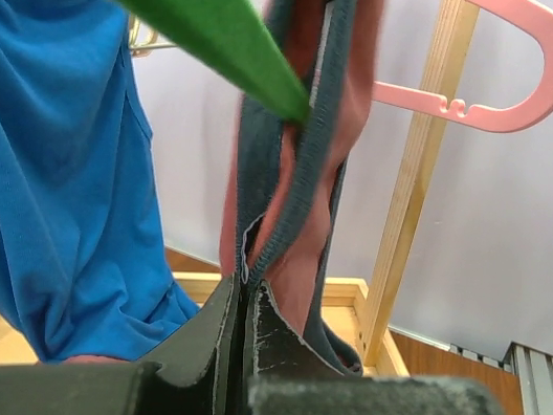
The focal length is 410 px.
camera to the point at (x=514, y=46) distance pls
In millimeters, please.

roughly 491 mm

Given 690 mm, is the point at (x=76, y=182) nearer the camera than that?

yep

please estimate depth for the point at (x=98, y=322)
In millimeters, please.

roughly 426 mm

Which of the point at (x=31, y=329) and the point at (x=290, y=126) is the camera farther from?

the point at (x=31, y=329)

